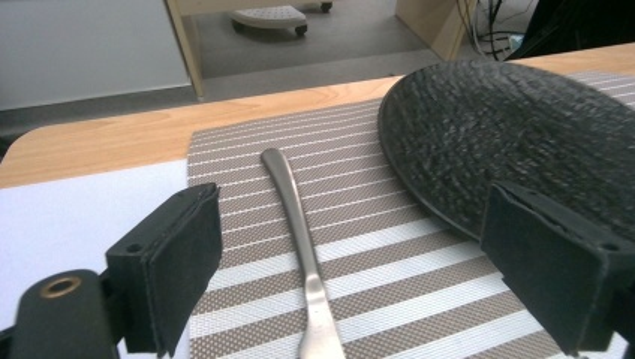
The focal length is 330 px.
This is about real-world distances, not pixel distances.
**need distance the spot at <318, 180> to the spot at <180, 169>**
100 mm

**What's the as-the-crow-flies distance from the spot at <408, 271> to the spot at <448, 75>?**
183 mm

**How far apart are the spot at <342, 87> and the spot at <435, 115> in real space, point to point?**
120 mm

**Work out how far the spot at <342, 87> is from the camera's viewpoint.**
340 mm

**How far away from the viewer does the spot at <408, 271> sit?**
184 mm

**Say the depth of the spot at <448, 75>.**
280 mm

